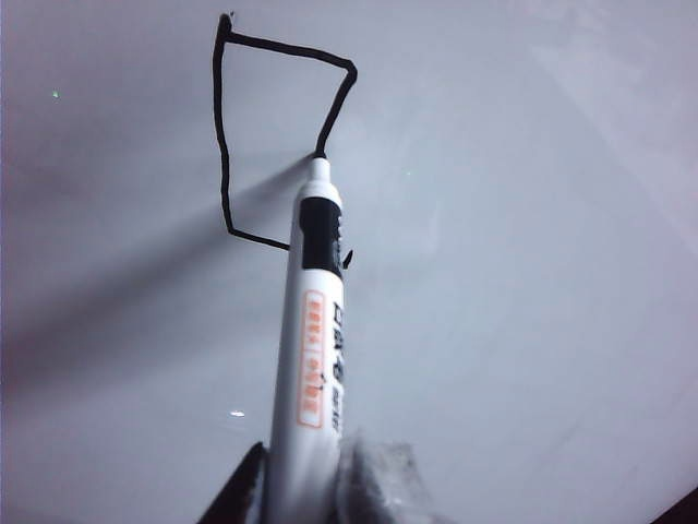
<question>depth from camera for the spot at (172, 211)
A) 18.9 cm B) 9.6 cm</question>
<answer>A)</answer>
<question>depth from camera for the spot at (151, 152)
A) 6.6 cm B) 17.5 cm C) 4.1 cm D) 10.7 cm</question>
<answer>B)</answer>
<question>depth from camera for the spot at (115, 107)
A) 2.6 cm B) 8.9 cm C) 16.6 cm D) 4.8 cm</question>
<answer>C)</answer>
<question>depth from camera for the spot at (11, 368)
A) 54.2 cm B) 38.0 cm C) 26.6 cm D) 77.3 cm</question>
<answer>C)</answer>
